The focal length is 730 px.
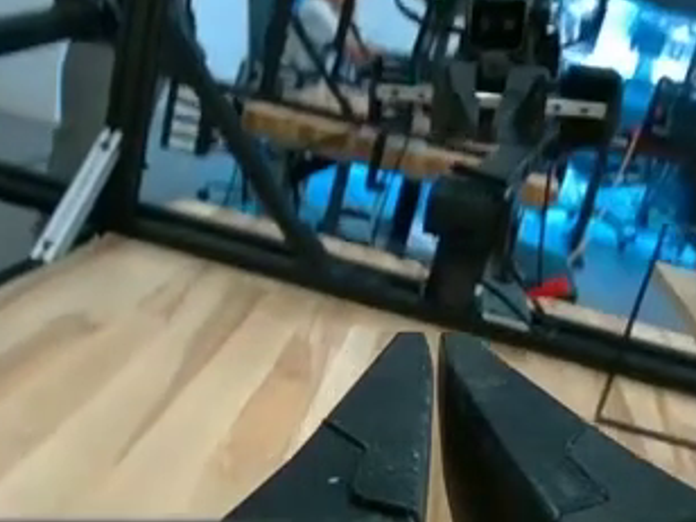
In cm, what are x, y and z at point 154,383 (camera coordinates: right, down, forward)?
(-13.7, 8.7, 53.1)

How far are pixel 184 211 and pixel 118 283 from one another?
0.261 m

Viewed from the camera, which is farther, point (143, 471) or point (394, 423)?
point (143, 471)

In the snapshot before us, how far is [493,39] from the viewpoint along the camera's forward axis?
1.790 ft

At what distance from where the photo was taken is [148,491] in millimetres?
420

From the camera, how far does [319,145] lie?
197.6cm

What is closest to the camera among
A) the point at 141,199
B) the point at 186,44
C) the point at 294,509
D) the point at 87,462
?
the point at 294,509

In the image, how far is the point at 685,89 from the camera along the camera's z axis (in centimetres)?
423.9

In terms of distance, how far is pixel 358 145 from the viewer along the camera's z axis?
1919 mm

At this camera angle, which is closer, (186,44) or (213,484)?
(213,484)

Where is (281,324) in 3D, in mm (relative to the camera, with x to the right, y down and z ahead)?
(-60, 57, 676)

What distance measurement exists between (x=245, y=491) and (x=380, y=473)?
1.305 feet

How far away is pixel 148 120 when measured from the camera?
0.769 meters

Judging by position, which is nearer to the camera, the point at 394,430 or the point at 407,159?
the point at 394,430

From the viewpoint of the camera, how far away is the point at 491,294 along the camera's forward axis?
0.773 metres

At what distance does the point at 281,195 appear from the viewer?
753mm

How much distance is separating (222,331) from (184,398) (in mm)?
120

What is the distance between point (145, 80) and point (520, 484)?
0.747 metres

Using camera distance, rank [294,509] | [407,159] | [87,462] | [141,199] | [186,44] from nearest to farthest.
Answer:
[294,509] → [87,462] → [186,44] → [141,199] → [407,159]

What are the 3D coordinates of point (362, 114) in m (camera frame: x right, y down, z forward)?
(0.043, -0.424, 2.111)

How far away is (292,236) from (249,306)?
0.327ft

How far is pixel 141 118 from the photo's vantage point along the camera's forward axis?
76.5cm

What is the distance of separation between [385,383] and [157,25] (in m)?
0.717
